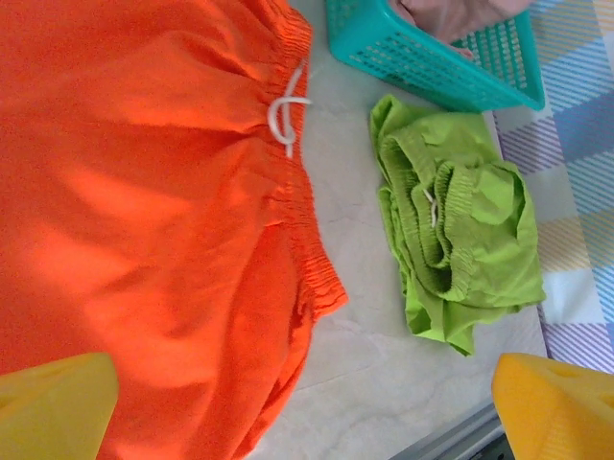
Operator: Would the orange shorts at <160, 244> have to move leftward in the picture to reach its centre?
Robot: no
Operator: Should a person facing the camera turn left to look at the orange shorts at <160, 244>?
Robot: no
